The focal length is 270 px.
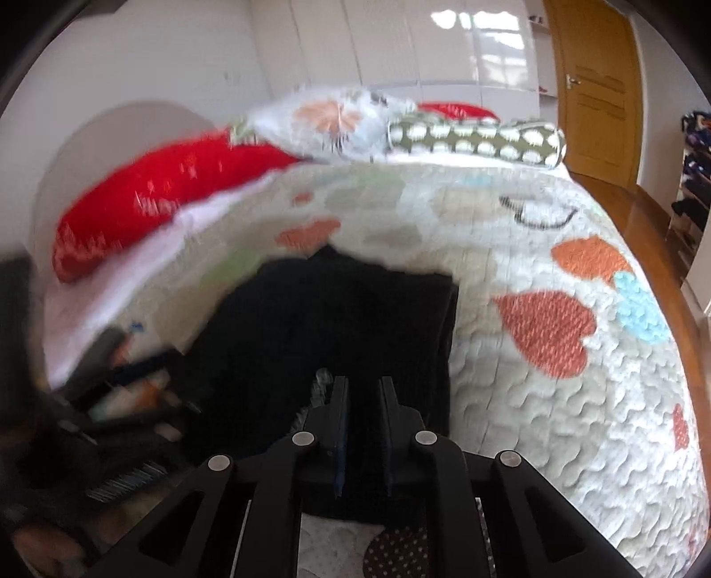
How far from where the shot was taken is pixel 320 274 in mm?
169

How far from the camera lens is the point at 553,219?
26.6 cm

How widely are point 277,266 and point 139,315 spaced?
28.7cm

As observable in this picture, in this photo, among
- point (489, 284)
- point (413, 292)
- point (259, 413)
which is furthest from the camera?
point (489, 284)

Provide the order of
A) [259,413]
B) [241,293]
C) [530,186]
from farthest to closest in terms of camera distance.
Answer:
[530,186] → [241,293] → [259,413]

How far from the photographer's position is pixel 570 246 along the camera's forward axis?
22.2 centimetres

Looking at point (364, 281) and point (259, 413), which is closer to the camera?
point (259, 413)

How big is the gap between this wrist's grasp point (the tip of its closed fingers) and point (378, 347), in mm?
23

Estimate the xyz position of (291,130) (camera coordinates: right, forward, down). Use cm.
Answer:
(-16.1, 54.4, -44.8)

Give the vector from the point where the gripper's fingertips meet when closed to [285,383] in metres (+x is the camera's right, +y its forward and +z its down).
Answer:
(-0.038, 0.007, -0.001)

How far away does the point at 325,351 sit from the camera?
142mm

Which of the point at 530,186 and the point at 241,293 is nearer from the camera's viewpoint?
the point at 241,293

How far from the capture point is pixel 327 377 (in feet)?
0.453

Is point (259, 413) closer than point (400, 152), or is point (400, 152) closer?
point (259, 413)

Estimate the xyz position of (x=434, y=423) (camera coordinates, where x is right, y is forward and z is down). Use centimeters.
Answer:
(3.8, 12.4, 5.4)

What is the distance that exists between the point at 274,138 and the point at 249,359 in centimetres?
64.8

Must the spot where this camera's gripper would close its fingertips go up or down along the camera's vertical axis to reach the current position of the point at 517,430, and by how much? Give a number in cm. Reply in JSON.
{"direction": "down", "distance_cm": 3.1}

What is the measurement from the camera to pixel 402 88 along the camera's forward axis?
1431mm

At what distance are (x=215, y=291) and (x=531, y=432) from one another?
336mm

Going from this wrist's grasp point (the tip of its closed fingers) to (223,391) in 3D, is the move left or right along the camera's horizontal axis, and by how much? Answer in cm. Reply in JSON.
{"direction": "left", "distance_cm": 7.3}

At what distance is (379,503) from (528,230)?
0.301 metres

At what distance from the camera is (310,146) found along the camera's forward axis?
559mm

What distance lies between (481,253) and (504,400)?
0.155 meters

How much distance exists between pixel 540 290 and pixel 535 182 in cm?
30.4

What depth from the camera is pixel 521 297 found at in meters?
0.196

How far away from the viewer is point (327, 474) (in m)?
0.064

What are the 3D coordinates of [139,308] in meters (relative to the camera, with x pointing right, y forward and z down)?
(-0.330, 0.319, -0.010)
